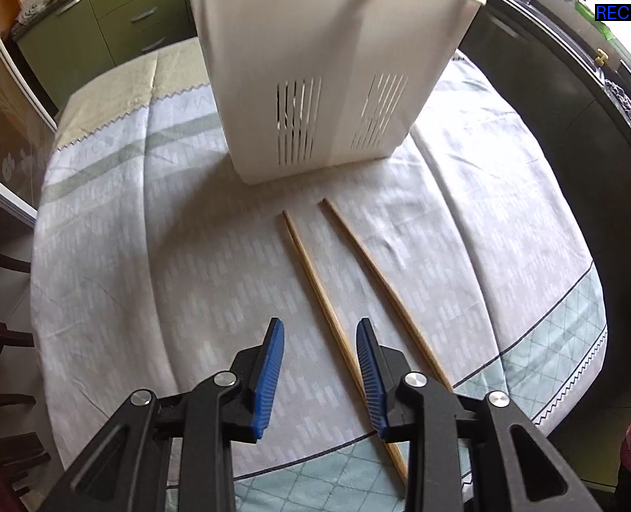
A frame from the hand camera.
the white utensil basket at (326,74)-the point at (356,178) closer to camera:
The white utensil basket at (326,74).
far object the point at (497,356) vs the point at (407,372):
The point at (497,356).
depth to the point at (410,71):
127 millimetres.
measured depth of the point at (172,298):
175 millimetres.
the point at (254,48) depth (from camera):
92 millimetres.
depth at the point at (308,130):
161 millimetres.
